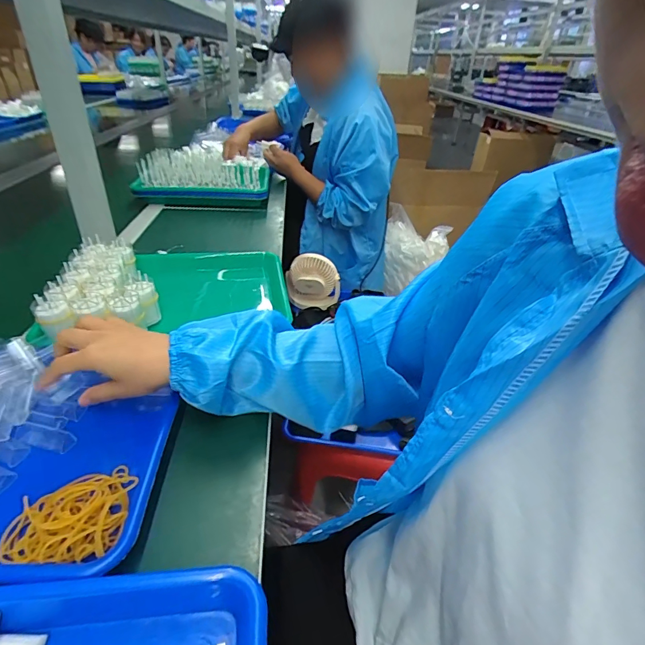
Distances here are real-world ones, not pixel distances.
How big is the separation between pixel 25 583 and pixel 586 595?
1.105 ft

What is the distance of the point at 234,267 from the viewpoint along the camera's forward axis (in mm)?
727

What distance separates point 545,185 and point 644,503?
7.07 inches

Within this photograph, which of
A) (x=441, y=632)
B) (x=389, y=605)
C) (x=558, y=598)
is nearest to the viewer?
(x=558, y=598)

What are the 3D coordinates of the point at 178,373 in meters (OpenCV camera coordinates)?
(-0.139, 0.049, 0.384)

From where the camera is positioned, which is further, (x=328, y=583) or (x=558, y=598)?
(x=328, y=583)

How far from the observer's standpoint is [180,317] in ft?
2.482

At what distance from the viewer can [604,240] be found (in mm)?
199

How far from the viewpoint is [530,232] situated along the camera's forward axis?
24.5 centimetres

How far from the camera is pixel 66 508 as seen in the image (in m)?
0.327

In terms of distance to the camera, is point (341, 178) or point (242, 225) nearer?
point (242, 225)

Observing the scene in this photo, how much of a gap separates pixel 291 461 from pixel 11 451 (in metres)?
0.626

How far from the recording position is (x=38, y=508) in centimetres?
32.6

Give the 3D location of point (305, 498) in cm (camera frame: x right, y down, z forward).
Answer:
(-4.1, 40.7, 92.6)

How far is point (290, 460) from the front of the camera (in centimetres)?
92.1

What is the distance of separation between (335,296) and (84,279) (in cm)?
79.5

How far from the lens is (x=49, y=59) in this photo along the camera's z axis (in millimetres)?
547

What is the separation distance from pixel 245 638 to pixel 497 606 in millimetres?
160

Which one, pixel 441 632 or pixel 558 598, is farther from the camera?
pixel 441 632

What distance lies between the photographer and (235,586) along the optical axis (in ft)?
0.912

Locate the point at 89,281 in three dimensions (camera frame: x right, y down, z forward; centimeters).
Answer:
(-31.3, -5.5, 53.5)

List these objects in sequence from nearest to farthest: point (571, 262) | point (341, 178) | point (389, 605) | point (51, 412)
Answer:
1. point (571, 262)
2. point (389, 605)
3. point (51, 412)
4. point (341, 178)

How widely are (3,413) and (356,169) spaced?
979 mm
